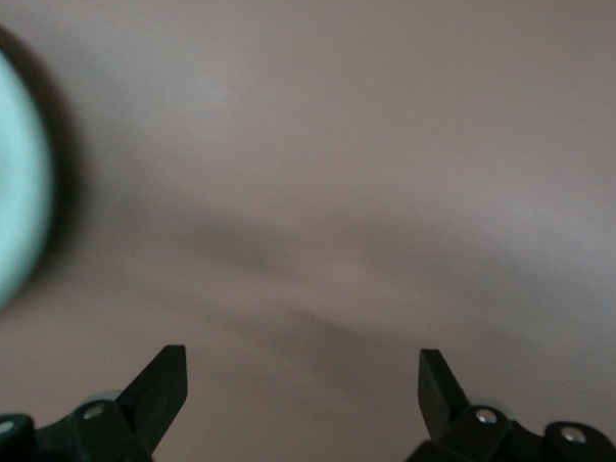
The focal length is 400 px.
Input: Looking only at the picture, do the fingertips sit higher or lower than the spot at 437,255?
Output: lower
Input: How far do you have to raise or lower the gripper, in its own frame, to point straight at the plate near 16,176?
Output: up: 3.2 in
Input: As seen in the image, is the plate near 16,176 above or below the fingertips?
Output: above
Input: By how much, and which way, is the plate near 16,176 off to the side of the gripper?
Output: left: 6.6 in
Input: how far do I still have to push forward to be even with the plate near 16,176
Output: 2.6 in
